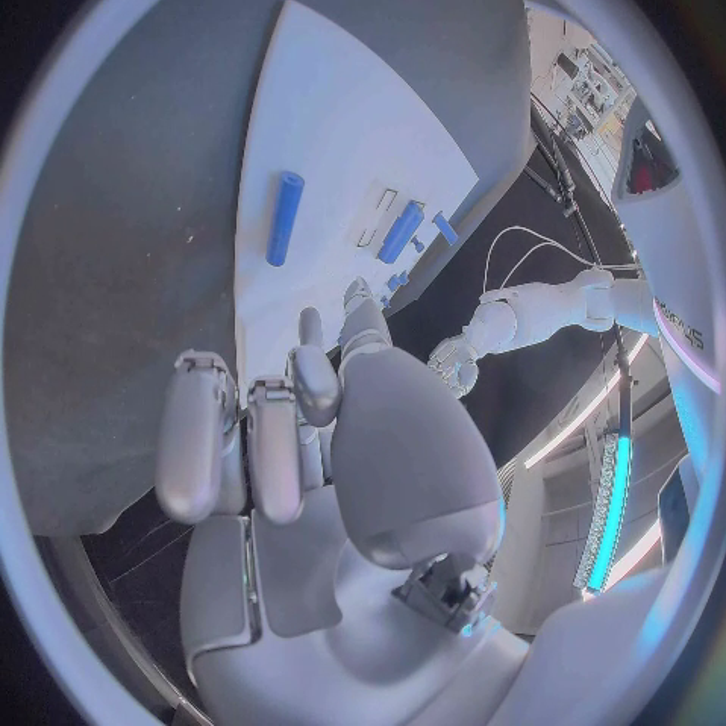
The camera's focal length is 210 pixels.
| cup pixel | not in frame |
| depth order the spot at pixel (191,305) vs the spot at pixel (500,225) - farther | the spot at pixel (500,225) |
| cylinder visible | true |
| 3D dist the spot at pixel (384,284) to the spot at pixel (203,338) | 0.290 m |
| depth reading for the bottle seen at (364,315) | not found |
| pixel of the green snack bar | can't see any green snack bar |
